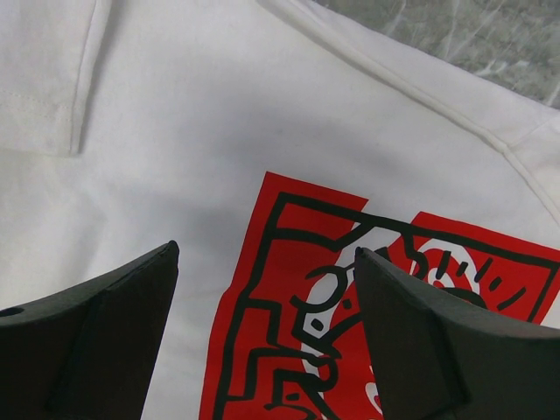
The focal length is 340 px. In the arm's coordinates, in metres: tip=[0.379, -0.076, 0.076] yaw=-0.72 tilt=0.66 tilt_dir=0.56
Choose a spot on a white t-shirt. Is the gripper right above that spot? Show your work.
White t-shirt: pixel (273, 117)
Going straight down, the gripper lands at: (247, 216)
Offset right in the image ~ 0.014 m
Offset up in the image ~ 0.058 m
Image right, in the arm's axes = (cos(yaw), sin(yaw)) = (cos(-0.72), sin(-0.72)) = (0.752, -0.659)
Image up, in the arm's axes = (-sin(yaw), cos(yaw)) = (0.659, 0.752)
Move = offset right * image right + offset up * image up = 0.014 * (0.752, -0.659) + 0.058 * (0.659, 0.752) = (0.049, 0.034) m
New position = tip + move = (0.379, -0.076) + (0.049, 0.034) = (0.428, -0.042) m
Distance to move = sqrt(0.049**2 + 0.034**2) = 0.060 m
Lined up (within 0.02 m)? 0.060 >= 0.02, so no
